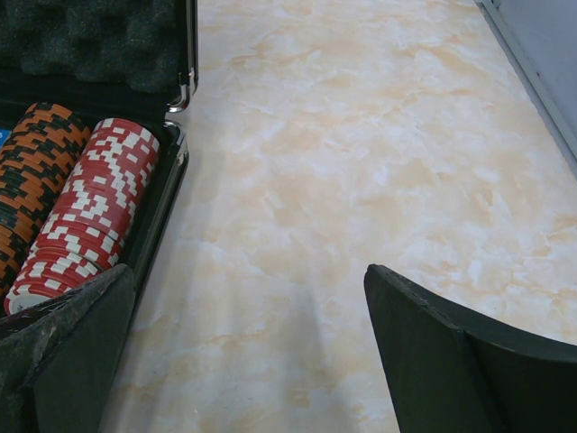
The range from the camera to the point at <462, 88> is 330 mm.
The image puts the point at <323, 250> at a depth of 235 mm.
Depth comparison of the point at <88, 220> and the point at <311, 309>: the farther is the point at <311, 309>.
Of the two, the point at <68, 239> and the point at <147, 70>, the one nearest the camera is the point at <68, 239>.
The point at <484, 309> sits 226 mm from the camera.
